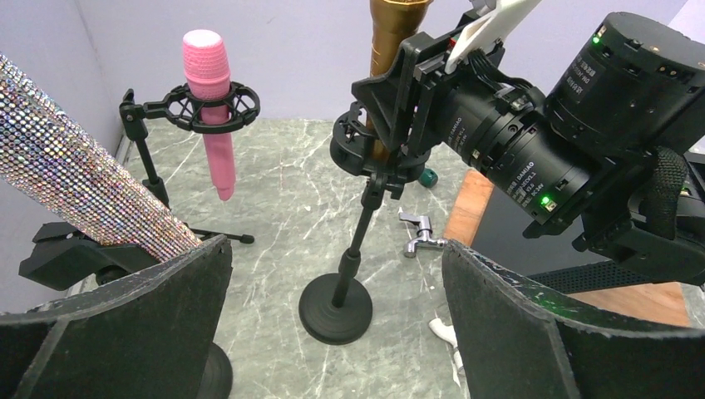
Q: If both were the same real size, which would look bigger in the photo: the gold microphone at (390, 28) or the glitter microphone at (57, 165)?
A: the glitter microphone
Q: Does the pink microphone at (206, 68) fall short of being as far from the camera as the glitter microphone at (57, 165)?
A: no
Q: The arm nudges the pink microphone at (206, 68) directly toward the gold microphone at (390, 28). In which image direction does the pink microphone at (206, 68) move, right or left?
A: right
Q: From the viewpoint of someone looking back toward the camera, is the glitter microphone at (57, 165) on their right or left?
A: right
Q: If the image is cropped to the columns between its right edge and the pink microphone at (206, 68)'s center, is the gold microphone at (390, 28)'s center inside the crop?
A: yes
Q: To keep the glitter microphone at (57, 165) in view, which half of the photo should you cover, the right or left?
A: right
